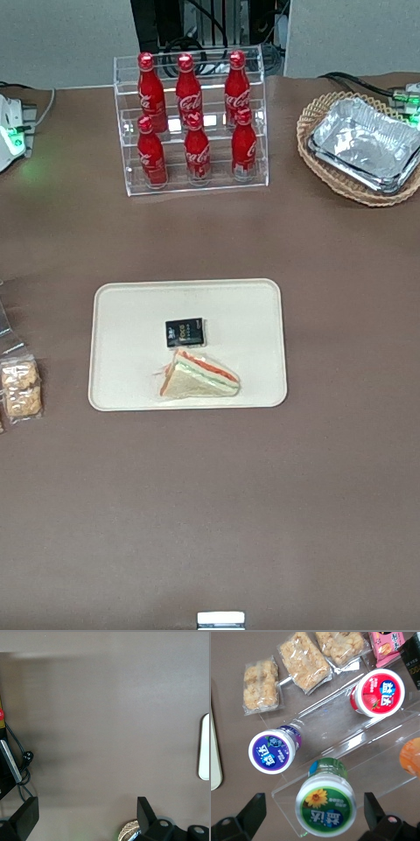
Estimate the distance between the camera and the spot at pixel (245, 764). Roughly 15.7 inches
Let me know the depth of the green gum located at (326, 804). Roughly 5.8 inches
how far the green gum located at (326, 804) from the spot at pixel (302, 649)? Roughly 11.0 inches
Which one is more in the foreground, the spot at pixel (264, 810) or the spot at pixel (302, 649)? The spot at pixel (264, 810)
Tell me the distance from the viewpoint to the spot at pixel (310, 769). Roughly 8.4 inches
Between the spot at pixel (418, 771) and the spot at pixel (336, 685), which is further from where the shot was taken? The spot at pixel (336, 685)
